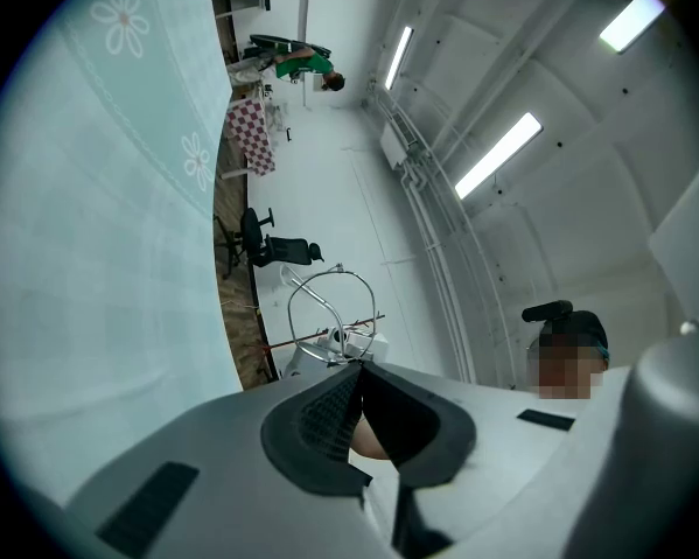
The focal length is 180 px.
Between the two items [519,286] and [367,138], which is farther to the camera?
[367,138]

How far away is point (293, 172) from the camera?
8.665 feet

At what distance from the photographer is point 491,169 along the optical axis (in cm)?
125.8

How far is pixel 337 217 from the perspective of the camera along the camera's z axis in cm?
262.5

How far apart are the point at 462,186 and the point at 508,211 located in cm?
83.7

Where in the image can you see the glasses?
[331, 314]

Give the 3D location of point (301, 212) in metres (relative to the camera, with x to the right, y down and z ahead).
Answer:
(-0.730, -1.008, 2.548)

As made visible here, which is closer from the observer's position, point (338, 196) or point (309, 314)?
point (309, 314)

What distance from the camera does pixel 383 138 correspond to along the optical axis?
2810 mm

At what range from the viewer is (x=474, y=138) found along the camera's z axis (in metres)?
1.747

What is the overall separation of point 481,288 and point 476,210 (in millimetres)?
1208

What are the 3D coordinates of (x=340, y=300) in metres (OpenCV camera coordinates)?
(-0.129, 0.291, 2.425)

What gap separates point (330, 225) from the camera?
2.587 m

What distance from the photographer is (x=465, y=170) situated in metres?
2.084

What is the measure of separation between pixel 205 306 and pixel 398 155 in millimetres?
3387

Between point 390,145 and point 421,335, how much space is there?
335.2 cm

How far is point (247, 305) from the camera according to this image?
205.3cm
